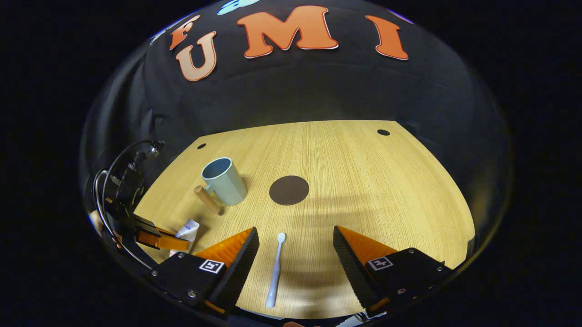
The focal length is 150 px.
Pixel (227,91) sits deeper in the scene than pixel (326,220), by 11.7 inches.
Out of pixel (340,96) and pixel (355,194), the one further from the camera is pixel (340,96).
From the viewpoint of this photo, pixel (268,72) is 17.7 inches away.
The estimated distance from pixel (327,227) to pixel (326,220) is 0.6 inches.
Pixel (327,227) appears at a camera distance of 9.0 inches.
The distance from the camera to pixel (343,83) is 17.3 inches.
A straight line from pixel (343,83) to pixel (355,194) would be 18.2 inches long.
